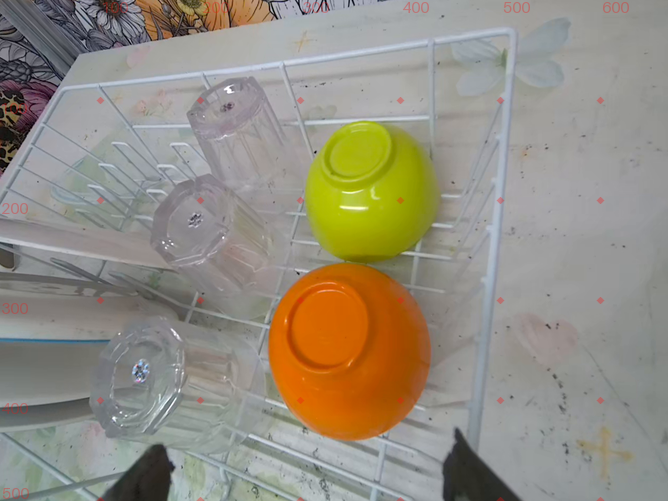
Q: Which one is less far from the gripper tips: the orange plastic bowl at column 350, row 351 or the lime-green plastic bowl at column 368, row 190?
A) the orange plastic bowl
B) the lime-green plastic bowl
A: A) the orange plastic bowl
